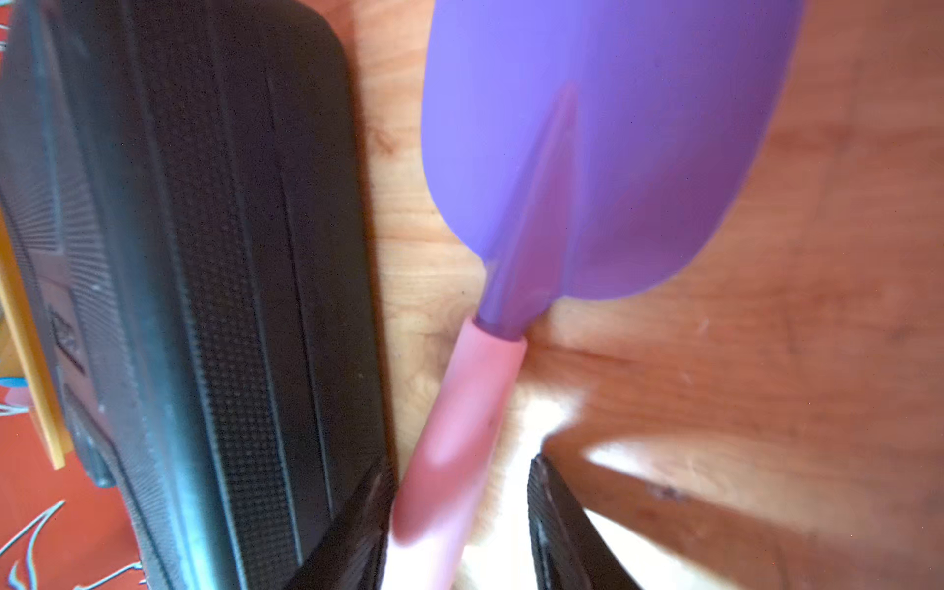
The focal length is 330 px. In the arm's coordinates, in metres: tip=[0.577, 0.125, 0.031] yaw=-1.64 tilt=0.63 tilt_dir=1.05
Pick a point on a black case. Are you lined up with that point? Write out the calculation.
Black case: at (182, 201)
Spot straight below the gripper: (464, 476)
Gap right in the picture: about -0.051 m
Gap up in the picture: about 0.072 m
Picture right, in the arm's axes = (cos(yaw), sin(yaw)) = (cos(-1.64), sin(-1.64)) = (-0.069, -0.998)
Picture up, in the arm's axes = (-sin(yaw), cos(yaw)) = (0.998, -0.069)
Move = gap right * picture right + gap up * picture up = -0.051 * (-0.069, -0.998) + 0.072 * (0.998, -0.069) = (0.075, 0.046) m
Goal = tip + move = (0.577, 0.125) + (0.075, 0.046) = (0.652, 0.171) m
Length of the move = sqrt(0.075^2 + 0.046^2) = 0.088 m
Lined up (within 0.02 m)? 0.088 >= 0.02, so no
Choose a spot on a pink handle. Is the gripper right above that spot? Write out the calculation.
Pink handle: at (447, 470)
Spot straight below the gripper: (464, 476)
Gap right in the picture: about 0.002 m
Gap up in the picture: about 0.011 m
Picture right, in the arm's axes = (cos(yaw), sin(yaw)) = (cos(-1.64), sin(-1.64)) = (-0.069, -0.998)
Picture up, in the arm's axes = (-sin(yaw), cos(yaw)) = (0.998, -0.069)
Move = gap right * picture right + gap up * picture up = 0.002 * (-0.069, -0.998) + 0.011 * (0.998, -0.069) = (0.011, -0.003) m
Goal = tip + move = (0.577, 0.125) + (0.011, -0.003) = (0.588, 0.122) m
Length of the move = sqrt(0.011^2 + (-0.003)^2) = 0.011 m
Lined up (within 0.02 m)? 0.011 < 0.02, so yes
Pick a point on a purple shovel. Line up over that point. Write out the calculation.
Purple shovel: at (598, 109)
Spot straight below the gripper: (464, 476)
Gap right in the picture: about 0.028 m
Gap up in the picture: about 0.089 m
Picture right, in the arm's axes = (cos(yaw), sin(yaw)) = (cos(-1.64), sin(-1.64)) = (-0.069, -0.998)
Picture up, in the arm's axes = (-sin(yaw), cos(yaw)) = (0.998, -0.069)
Move = gap right * picture right + gap up * picture up = 0.028 * (-0.069, -0.998) + 0.089 * (0.998, -0.069) = (0.087, -0.034) m
Goal = tip + move = (0.577, 0.125) + (0.087, -0.034) = (0.664, 0.091) m
Length of the move = sqrt(0.087^2 + (-0.034)^2) = 0.093 m
Already lined up (within 0.02 m)? 0.093 >= 0.02, so no
